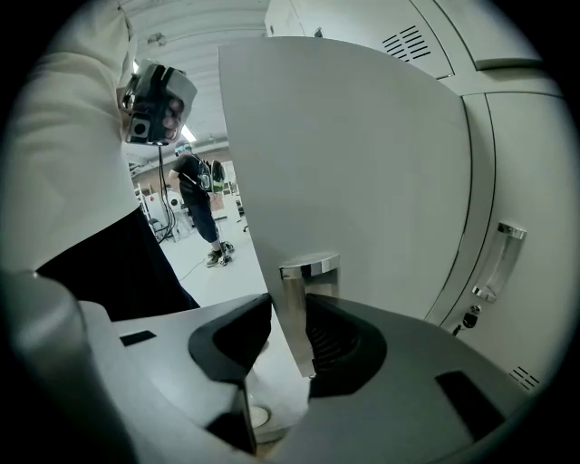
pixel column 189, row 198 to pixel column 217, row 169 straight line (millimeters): 458
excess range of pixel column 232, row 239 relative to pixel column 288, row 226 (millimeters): 2395
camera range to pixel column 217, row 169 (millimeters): 1421
